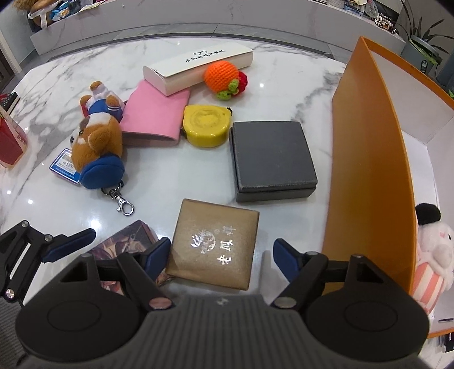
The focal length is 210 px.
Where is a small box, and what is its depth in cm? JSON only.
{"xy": [213, 247], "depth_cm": 13.8}
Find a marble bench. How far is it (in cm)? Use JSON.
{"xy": [176, 181], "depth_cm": 20.8}
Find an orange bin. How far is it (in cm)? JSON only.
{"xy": [369, 181], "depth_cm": 12.6}
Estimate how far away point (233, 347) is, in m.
0.039
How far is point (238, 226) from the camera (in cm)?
14.6
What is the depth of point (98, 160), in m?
0.168
